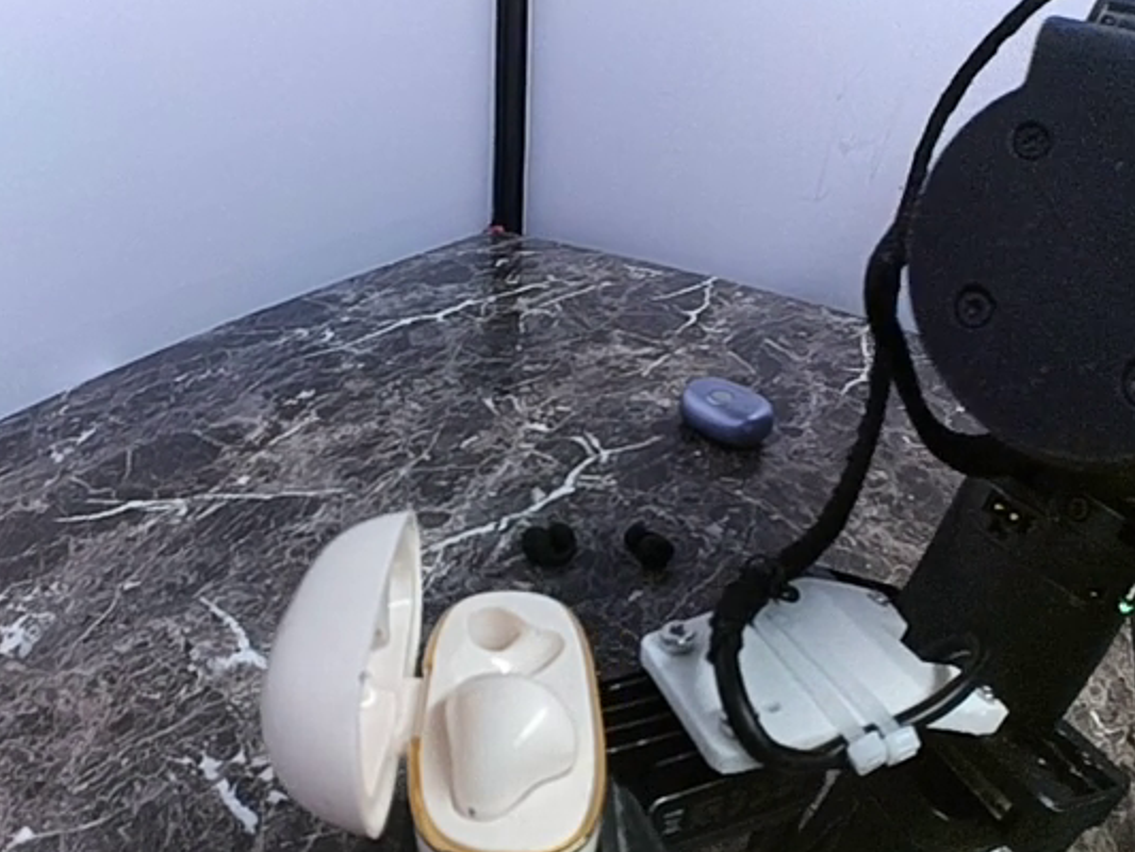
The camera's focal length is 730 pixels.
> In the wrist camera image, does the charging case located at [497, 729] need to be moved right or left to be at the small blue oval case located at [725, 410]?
right
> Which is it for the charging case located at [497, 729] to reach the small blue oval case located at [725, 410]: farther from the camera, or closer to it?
farther
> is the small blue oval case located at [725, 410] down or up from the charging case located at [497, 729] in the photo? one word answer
up
